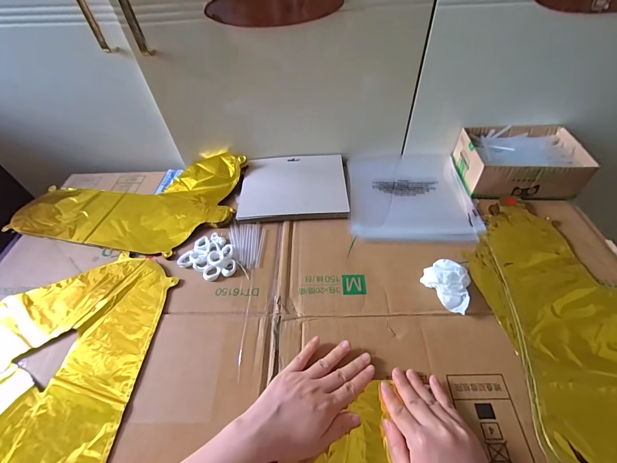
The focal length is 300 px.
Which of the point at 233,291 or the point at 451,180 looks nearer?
the point at 233,291

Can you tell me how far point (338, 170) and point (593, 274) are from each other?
1.429 feet

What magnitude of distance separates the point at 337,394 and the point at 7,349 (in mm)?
434

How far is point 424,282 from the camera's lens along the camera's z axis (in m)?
0.43

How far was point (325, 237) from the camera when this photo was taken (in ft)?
1.65

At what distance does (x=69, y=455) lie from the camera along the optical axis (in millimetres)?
326

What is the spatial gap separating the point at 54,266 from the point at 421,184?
0.66 meters

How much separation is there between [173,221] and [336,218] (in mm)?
287

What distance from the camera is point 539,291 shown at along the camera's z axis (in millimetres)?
414

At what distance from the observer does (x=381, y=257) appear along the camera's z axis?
0.47 m

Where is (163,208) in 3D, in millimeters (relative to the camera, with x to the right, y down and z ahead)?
(-268, -42, 555)

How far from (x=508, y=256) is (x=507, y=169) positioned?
150 millimetres

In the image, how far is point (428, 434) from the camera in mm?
291

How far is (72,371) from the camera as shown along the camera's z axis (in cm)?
37.8

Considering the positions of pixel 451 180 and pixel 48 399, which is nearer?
pixel 48 399

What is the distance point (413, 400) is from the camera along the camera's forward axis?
0.33 meters

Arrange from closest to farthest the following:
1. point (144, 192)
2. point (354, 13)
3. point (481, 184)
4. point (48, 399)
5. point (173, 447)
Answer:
point (173, 447), point (48, 399), point (481, 184), point (144, 192), point (354, 13)

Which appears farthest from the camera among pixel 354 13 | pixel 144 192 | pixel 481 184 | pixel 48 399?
pixel 354 13

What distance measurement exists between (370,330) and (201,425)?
0.23 m

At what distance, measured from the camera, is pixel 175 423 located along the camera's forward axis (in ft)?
1.11

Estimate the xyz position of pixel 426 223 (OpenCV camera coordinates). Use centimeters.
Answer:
(20.1, -1.4, 50.8)

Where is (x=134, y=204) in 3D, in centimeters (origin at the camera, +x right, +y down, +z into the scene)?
(-33.1, -5.2, 57.4)

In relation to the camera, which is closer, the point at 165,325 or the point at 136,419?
the point at 136,419
